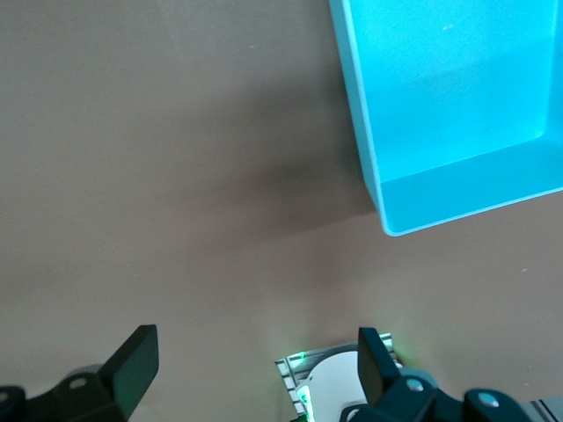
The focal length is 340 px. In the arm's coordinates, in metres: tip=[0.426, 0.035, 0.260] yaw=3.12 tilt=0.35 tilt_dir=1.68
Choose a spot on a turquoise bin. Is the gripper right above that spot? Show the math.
Turquoise bin: pixel (454, 81)
Where the gripper would land: (261, 163)
Offset right in the image ≈ 0.213 m
Offset up in the image ≈ 0.089 m
Image right, in the arm's axes = (cos(yaw), sin(yaw)) = (cos(3.12), sin(3.12)) = (-1.000, 0.022)
Image up, in the arm's axes = (-sin(yaw), cos(yaw)) = (-0.022, -1.000)
Move = offset right × image right + offset up × image up = 0.213 × (-1.000, 0.022) + 0.089 × (-0.022, -1.000) = (-0.215, -0.084) m
Goal = tip + move = (0.426, 0.035) + (-0.215, -0.084) = (0.211, -0.049) m
Length of the move = √((-0.215)² + (-0.084)²) = 0.231 m
Lined up (within 0.02 m)? 0.231 ≥ 0.02, so no
